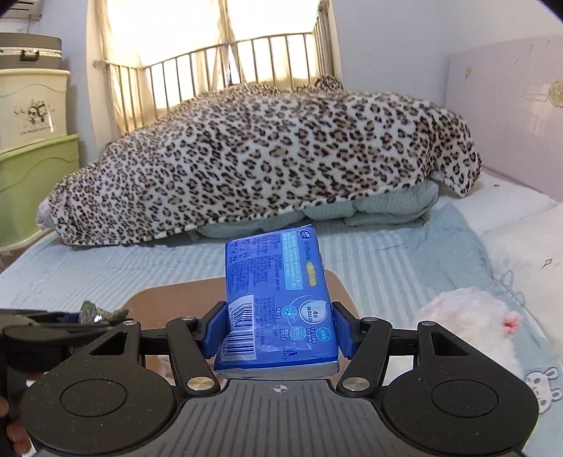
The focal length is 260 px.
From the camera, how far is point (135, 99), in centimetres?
Somewhere near 155.2 centimetres.
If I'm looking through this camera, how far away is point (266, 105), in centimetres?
About 65.3 centimetres.
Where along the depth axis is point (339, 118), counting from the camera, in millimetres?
The depth is 564 millimetres.
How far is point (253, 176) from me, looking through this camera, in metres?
The camera is 0.613 metres from point (253, 176).
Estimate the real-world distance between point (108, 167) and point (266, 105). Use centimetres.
Looks like 56.4 centimetres.
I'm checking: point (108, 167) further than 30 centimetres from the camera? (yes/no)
Yes
